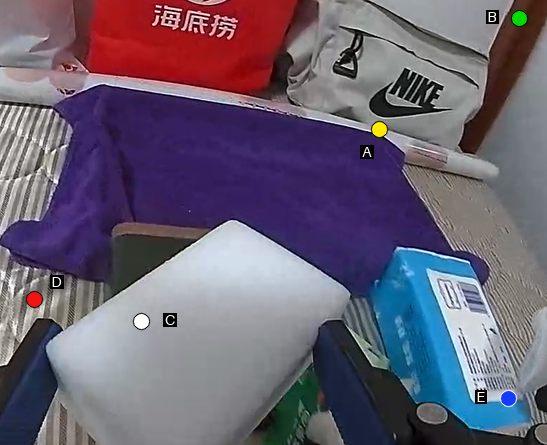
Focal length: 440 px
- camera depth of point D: 25 centimetres.
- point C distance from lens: 11 centimetres.
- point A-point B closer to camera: Point A.
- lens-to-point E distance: 26 centimetres.
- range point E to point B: 72 centimetres.
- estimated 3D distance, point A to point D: 46 centimetres.
